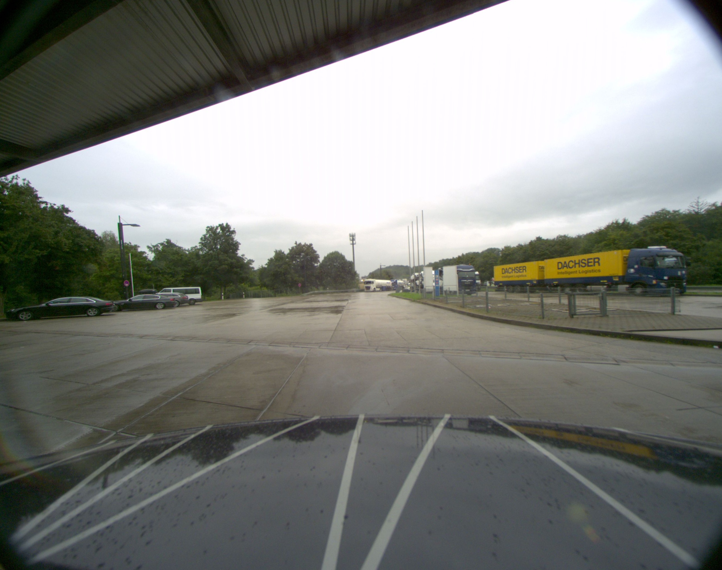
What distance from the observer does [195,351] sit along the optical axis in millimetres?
7006

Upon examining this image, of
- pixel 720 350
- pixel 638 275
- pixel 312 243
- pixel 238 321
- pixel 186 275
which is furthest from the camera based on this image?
pixel 312 243

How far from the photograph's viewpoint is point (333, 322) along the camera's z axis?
37.5ft

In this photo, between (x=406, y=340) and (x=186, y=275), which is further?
(x=186, y=275)

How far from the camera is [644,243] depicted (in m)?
34.7

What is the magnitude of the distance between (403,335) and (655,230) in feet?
152

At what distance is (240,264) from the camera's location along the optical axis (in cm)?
4295

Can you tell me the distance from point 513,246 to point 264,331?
207 ft

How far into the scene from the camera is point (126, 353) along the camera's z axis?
23.5ft

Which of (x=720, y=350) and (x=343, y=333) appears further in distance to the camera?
(x=343, y=333)

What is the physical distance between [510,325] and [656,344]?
11.6ft

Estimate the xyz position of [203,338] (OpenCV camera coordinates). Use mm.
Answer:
(-5430, 1727, 8661)

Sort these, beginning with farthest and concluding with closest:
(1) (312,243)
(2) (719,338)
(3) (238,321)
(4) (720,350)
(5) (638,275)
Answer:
(1) (312,243), (5) (638,275), (3) (238,321), (2) (719,338), (4) (720,350)

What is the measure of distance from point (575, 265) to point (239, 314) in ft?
103

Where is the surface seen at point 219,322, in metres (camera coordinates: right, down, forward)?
(-7.35, 1.76, 13.06)

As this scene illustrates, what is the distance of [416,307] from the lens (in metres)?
17.9

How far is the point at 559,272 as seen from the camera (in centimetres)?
2753

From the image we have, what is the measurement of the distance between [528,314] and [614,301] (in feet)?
8.77

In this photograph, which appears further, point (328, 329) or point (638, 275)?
point (638, 275)

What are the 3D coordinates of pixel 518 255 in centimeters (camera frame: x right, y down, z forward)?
(3322, -692, 5406)

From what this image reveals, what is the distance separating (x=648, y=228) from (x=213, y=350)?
51719mm

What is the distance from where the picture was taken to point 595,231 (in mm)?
41628

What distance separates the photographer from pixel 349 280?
65.6m
